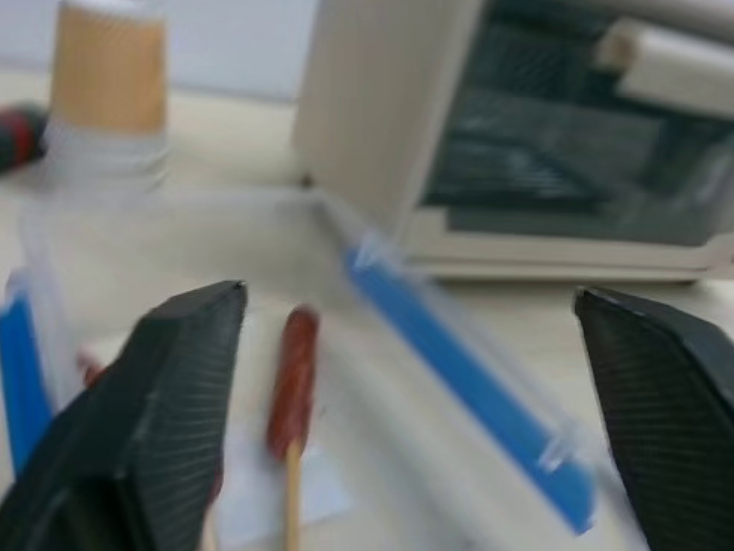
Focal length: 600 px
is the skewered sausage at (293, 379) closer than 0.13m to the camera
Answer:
No.
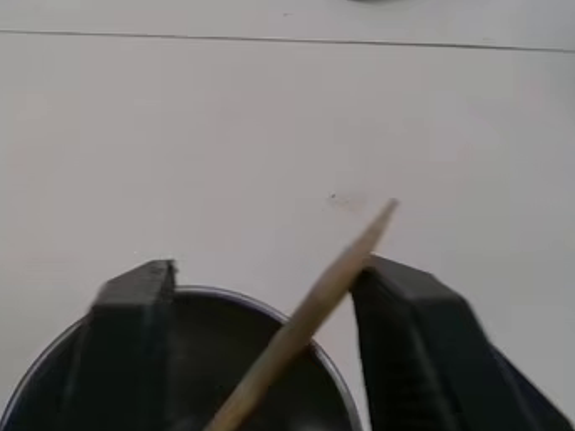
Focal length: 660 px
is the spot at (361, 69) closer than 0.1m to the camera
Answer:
No.
